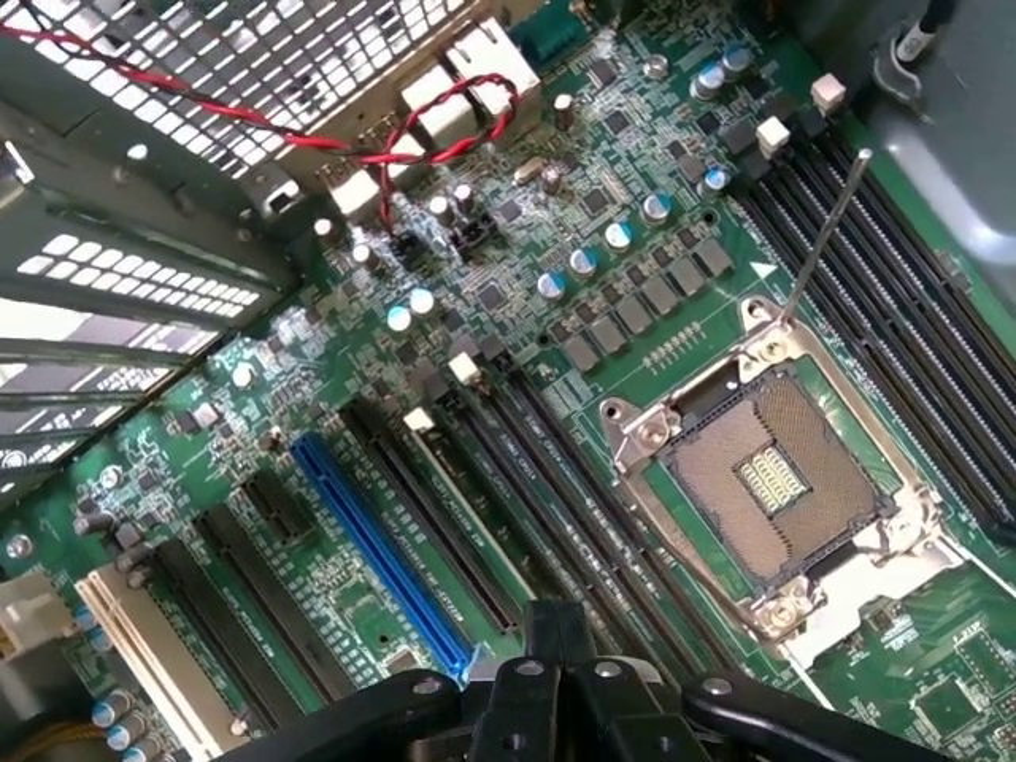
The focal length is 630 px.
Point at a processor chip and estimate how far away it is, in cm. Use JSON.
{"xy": [764, 467], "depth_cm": 20.0}
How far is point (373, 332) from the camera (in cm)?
20.9
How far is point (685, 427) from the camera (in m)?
0.199
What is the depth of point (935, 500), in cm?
19.3
